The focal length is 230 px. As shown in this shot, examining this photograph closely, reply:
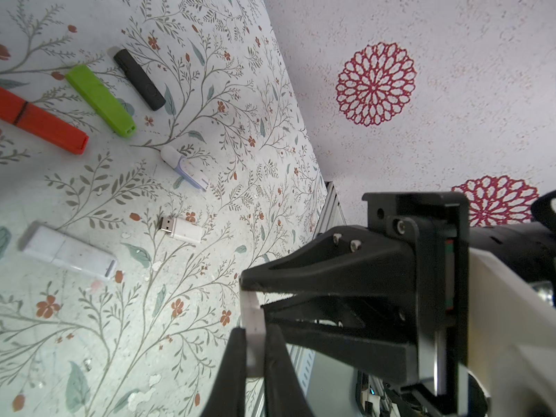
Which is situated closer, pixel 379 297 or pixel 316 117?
pixel 379 297

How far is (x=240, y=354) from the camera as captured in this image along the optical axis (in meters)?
0.074

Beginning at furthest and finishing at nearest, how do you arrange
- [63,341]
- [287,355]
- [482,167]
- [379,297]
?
[482,167], [63,341], [379,297], [287,355]

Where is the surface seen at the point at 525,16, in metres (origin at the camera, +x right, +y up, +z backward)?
(0.449, 0.327, -0.459)

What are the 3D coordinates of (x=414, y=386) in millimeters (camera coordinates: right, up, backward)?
(64, -79, -117)

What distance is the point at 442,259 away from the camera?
10.8 cm

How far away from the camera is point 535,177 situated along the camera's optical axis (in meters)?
0.585

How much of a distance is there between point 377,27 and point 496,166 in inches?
16.46

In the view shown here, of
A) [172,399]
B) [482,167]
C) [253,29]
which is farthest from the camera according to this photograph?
[482,167]

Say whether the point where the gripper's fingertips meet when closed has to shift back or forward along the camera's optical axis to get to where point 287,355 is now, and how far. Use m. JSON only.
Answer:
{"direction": "back", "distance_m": 0.021}

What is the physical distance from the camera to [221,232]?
284mm

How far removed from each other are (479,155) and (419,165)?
120 mm

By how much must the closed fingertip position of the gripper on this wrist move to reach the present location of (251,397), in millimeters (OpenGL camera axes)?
(-26, -166, -189)

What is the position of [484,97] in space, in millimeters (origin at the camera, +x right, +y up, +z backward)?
(443, 224, -535)

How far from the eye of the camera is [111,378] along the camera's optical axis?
165mm

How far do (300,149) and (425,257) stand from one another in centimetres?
45.0

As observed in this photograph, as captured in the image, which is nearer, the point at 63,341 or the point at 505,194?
the point at 63,341

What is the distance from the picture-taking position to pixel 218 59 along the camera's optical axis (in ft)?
1.070

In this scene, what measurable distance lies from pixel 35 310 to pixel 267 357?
0.530 ft

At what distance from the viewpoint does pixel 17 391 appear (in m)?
0.125

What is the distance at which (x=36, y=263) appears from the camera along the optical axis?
0.452 feet

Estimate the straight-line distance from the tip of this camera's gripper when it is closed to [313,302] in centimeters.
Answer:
5.1

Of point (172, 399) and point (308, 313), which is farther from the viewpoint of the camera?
point (172, 399)

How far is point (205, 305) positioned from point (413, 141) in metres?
0.625

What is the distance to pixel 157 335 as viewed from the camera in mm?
198

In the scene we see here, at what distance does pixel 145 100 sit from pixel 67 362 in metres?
0.207

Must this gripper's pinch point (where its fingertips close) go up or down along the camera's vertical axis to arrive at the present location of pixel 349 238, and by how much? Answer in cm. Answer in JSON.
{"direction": "up", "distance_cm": 3.4}
